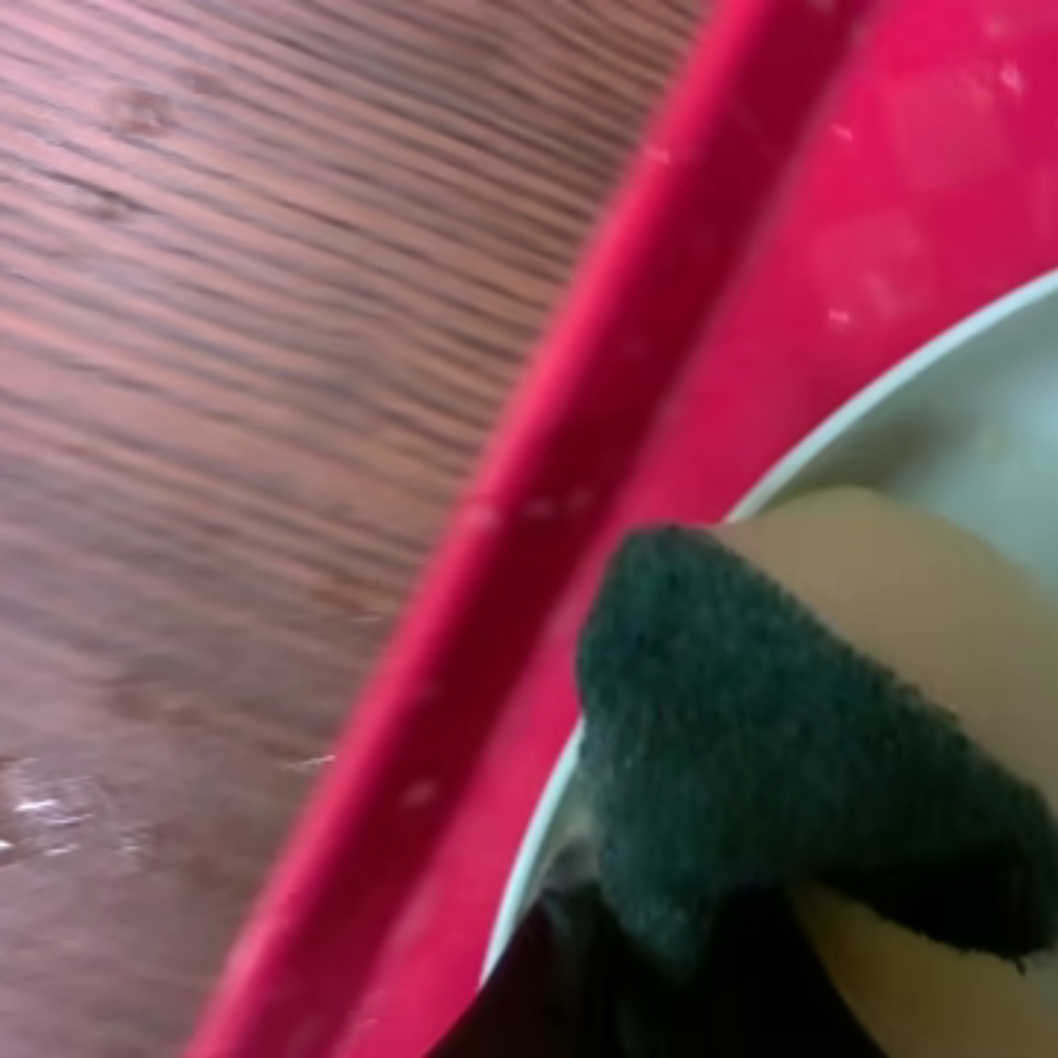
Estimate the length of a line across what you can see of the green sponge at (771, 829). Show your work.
Physical size ≈ 3.0 cm
Endpoints: (664, 969), (892, 673)
Size in the image = √((892 − 664)² + (969 − 673)²) = 374 px
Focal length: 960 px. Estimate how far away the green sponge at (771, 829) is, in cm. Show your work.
Distance = focal length × physical size / size in the image = 960 × 3.0 / 374 = 7.7 cm
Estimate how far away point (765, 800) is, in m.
0.076
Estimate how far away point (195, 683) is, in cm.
10.4
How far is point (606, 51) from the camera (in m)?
0.102
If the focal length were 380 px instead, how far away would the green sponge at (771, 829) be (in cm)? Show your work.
Distance = focal length × physical size / size in the image = 380 × 3.0 / 374 = 3.0 cm
